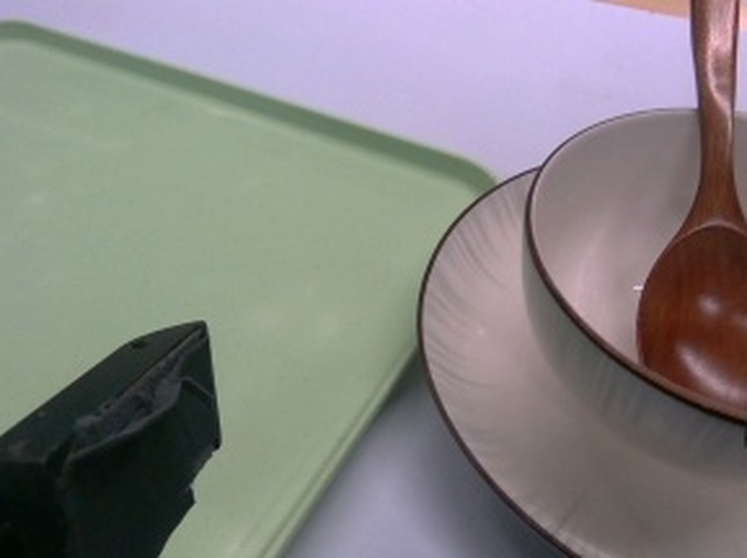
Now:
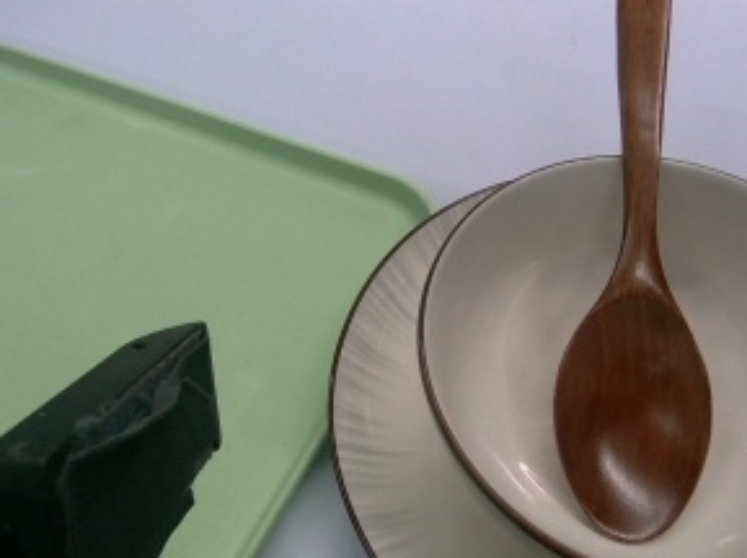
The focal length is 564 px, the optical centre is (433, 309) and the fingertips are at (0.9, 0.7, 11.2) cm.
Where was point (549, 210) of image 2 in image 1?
[628, 155]
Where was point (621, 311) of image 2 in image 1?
[699, 242]
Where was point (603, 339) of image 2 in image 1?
[681, 270]
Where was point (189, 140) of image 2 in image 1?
[266, 127]
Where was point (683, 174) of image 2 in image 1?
out of view
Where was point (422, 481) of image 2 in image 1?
[502, 408]
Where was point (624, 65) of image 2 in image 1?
[697, 31]
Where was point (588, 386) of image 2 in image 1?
[667, 315]
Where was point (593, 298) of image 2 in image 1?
[672, 232]
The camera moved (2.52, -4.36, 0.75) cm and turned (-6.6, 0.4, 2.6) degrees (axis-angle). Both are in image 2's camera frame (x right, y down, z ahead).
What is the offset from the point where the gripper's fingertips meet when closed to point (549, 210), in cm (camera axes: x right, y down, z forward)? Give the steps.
Match in image 1: (628, 155)
Lens distortion: small
Corrected for the turn = (628, 155) rotated by (6.6, -0.4, -2.6) degrees = (622, 74)
Shift in y = 74 − 210 = -136 px
Pixels from centre = 74 − 309 = -235 px
Depth = (focal length × move down − pixels from centre × move ahead) / shift = (564 × (-4.36) − (-235) × 0.75) / (-136) = (-2459.04 − (-176.25)) / (-136) = -2282.79 / (-136) = 16.8 cm
Right of the camera = (x − centre x) × depth / focal length = (549 − 433) × 16.8 / 564 = 3.5 cm
Down from the camera = (y − centre y) × depth / focal length = (210 − 309) × 16.8 / 564 = -2.9 cm
From the fingertips = (right, down, depth) − fingertips = (3.5, -2.9, 16.8) − (0.9, 0.7, 11.2) = (2.6, -3.6, 5.6) cm
Between the fingers? no
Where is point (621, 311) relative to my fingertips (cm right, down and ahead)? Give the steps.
Match in image 1: (699, 242)
Lens distortion: small
Corrected for the turn = (699, 242) rotated by (6.6, -0.4, -2.6) degrees = (695, 163)
Shift in y = 163 − 311 = -148 px
Pixels from centre = 163 − 309 = -146 px
Depth = (focal length × move down − pixels from centre × move ahead) / shift = (564 × (-4.36) − (-146) × 0.75) / (-148) = (-2459.04 − (-109.5)) / (-148) = -2349.54 / (-148) = 15.9 cm
Right of the camera = (x − centre x) × depth / focal length = (621 − 433) × 15.9 / 564 = 5.3 cm
Down from the camera = (y − centre y) × depth / focal length = (311 − 309) × 15.9 / 564 = 0.1 cm
From the fingertips = (right, down, depth) − fingertips = (5.3, 0.1, 15.9) − (0.9, 0.7, 11.2) = (4.4, -0.6, 4.7) cm
Between the fingers? no
